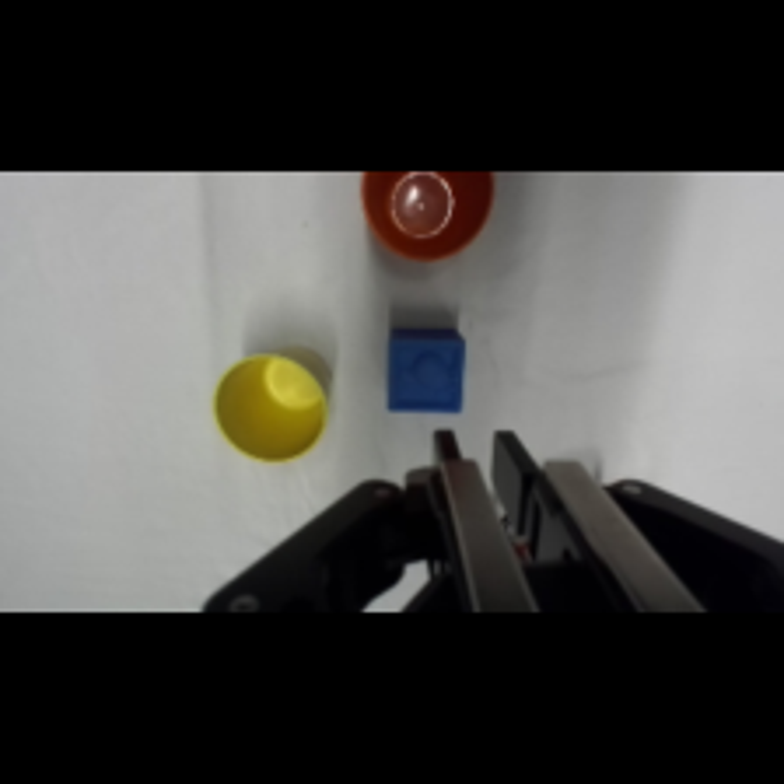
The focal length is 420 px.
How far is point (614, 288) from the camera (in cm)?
35.1
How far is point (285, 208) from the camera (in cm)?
33.4
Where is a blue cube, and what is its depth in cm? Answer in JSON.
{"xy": [428, 369], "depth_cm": 32.2}
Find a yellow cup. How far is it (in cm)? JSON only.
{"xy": [271, 407], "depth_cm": 36.5}
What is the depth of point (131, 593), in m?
0.441
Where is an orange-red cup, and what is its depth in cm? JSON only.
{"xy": [425, 211], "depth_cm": 32.9}
